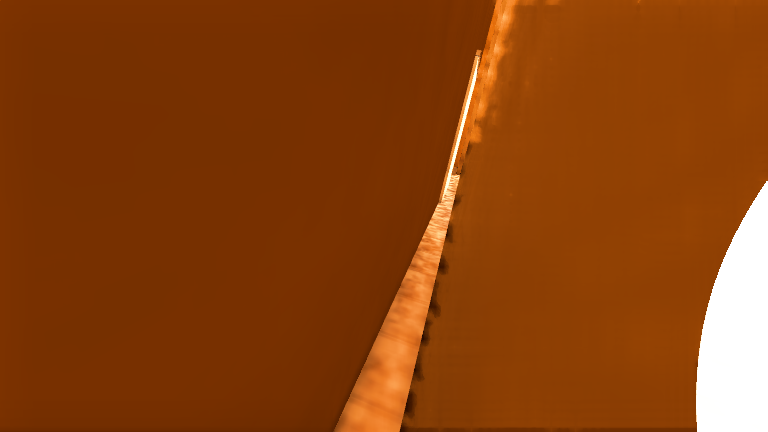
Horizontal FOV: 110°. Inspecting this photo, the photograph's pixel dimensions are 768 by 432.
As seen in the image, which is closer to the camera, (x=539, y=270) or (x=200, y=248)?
(x=539, y=270)

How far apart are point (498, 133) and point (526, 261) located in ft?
0.333

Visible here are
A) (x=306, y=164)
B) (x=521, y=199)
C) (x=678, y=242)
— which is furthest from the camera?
(x=306, y=164)

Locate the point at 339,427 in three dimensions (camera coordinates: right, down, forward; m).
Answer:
(-0.058, 0.275, 0.354)

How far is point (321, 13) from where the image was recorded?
0.355 feet

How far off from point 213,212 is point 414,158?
0.344 metres

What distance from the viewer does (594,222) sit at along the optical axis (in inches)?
0.95

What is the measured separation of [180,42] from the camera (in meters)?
0.062

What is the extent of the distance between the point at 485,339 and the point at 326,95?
11.9 centimetres

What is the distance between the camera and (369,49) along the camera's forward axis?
0.521ft

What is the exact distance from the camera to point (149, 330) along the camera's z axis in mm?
73

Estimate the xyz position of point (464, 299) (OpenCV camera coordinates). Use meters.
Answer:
(0.027, 0.028, 0.091)

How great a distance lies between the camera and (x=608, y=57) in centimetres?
3.0

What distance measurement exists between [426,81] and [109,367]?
363 millimetres

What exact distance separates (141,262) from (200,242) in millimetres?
16

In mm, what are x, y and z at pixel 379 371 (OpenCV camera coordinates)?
(-7, 253, 443)

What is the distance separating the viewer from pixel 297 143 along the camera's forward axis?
0.378 ft

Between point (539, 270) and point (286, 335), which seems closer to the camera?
point (539, 270)

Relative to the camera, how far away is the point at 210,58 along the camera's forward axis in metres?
0.070

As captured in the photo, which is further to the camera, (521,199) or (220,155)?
(220,155)

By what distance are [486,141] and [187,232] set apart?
0.588 feet

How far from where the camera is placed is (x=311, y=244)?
0.152m

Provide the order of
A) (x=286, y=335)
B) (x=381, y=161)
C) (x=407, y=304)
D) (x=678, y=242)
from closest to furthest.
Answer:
(x=678, y=242) < (x=286, y=335) < (x=381, y=161) < (x=407, y=304)
